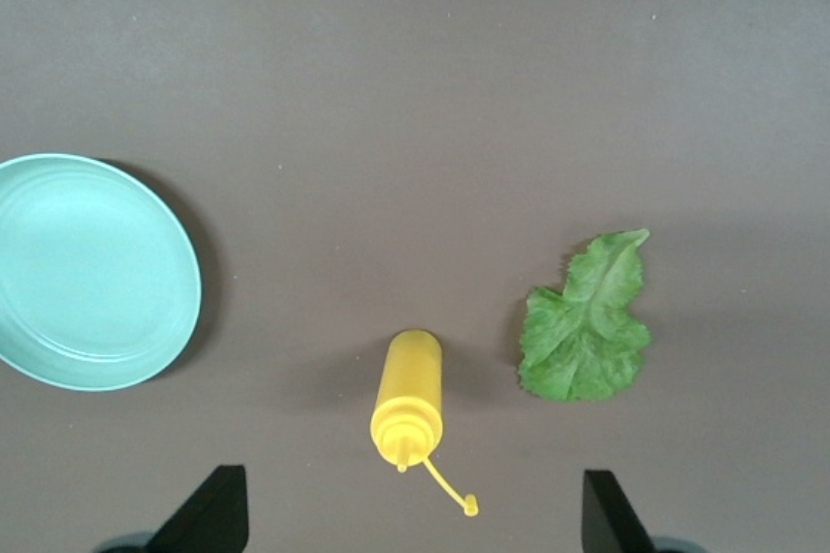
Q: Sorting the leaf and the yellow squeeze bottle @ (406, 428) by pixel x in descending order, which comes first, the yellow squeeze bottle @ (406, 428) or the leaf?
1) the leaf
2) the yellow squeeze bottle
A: 1)
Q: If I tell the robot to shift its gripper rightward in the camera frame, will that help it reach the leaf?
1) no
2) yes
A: 2)
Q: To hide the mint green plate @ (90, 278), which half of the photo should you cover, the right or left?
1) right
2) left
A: 2)
